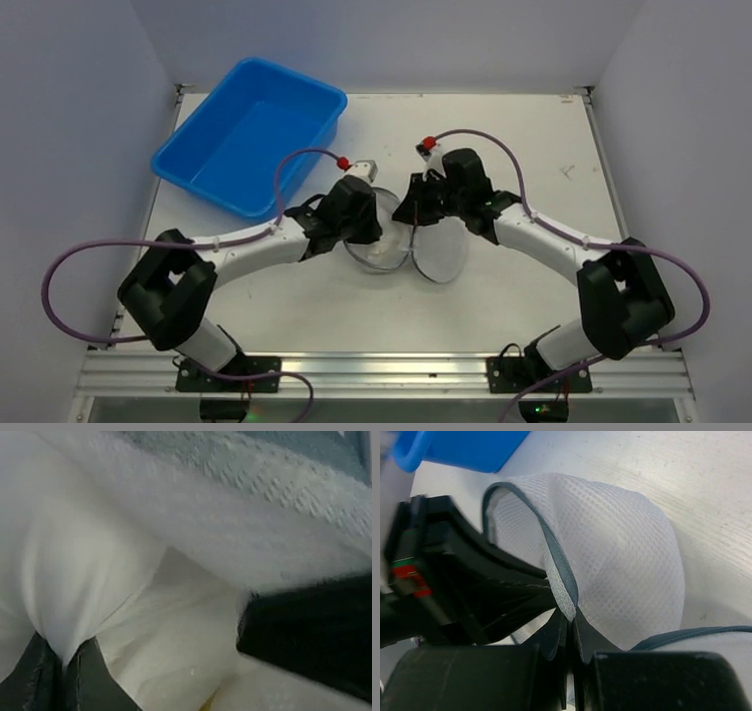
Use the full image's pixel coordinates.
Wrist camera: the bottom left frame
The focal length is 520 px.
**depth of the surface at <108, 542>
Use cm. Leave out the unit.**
13.8

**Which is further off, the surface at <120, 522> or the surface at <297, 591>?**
surface at <120, 522>

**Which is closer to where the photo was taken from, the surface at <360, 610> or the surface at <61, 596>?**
surface at <360, 610>

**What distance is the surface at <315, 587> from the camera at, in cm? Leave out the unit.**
10.2

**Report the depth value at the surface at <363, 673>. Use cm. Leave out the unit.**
11.0

